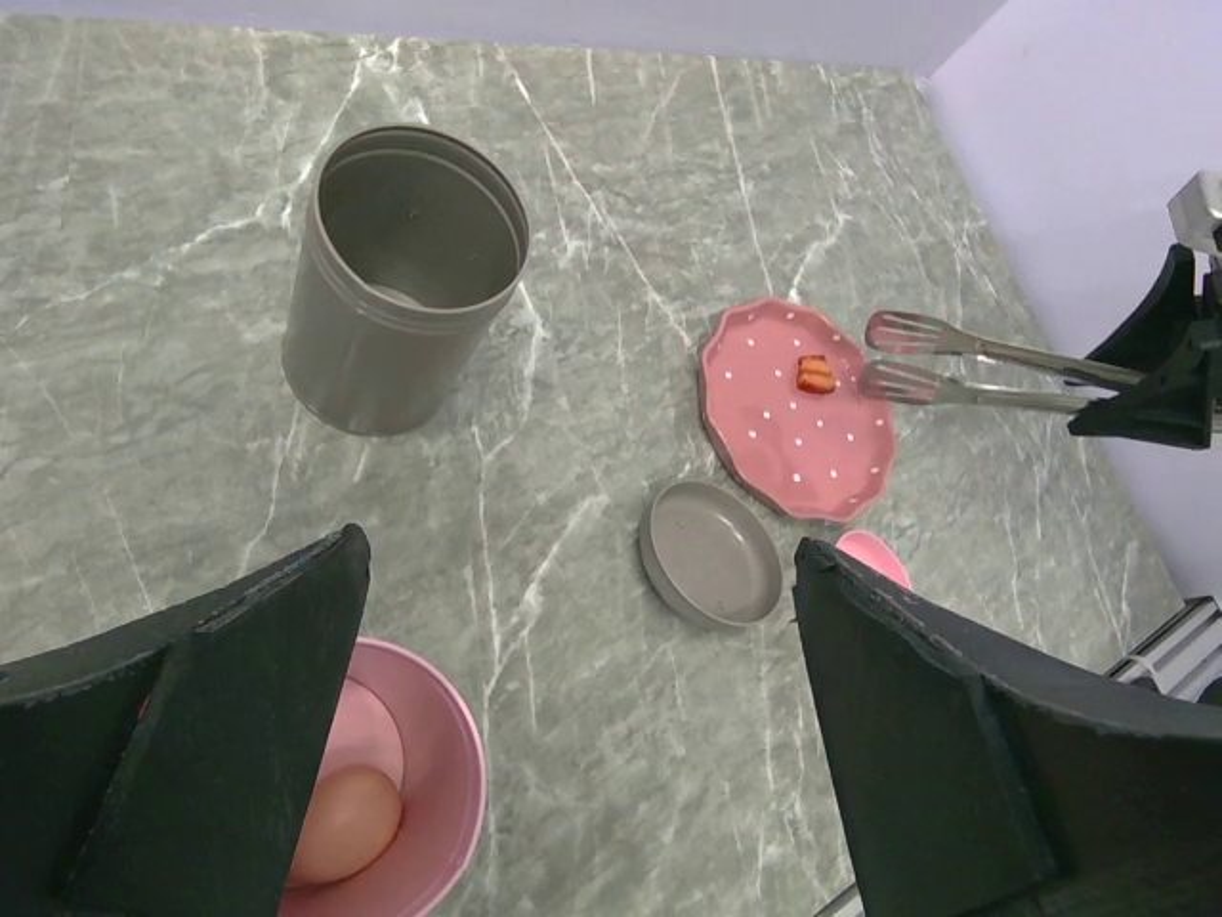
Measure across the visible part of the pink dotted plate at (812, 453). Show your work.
Physical span ≈ 19.6 cm
Opposite edges: (741, 306), (849, 521)
Apparent span = √((849 − 741)² + (521 − 306)²) = 241 px
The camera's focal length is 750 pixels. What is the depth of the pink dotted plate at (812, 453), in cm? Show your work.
Distance = focal length × physical span ÷ apparent span = 750 × 19.6 ÷ 241 = 61.0 cm
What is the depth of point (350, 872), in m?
0.350
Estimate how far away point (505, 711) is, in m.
0.446
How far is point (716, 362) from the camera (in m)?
0.600
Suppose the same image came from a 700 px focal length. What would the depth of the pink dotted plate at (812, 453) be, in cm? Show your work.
Distance = focal length × physical span ÷ apparent span = 700 × 19.6 ÷ 241 = 56.9 cm
